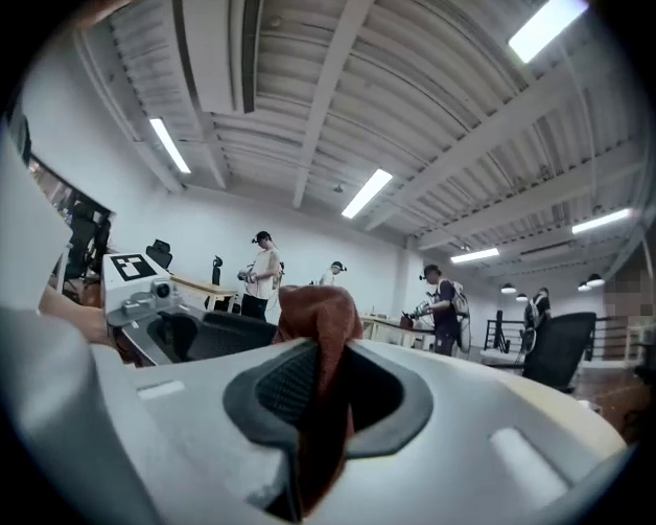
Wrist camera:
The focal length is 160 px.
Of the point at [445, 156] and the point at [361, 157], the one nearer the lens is the point at [445, 156].
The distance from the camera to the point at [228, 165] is 2.71m.
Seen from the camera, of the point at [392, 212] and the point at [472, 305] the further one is the point at [472, 305].
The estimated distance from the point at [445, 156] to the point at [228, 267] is 4.12m.
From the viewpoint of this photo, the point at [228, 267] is 2.90m away.
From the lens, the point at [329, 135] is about 1.84m away.
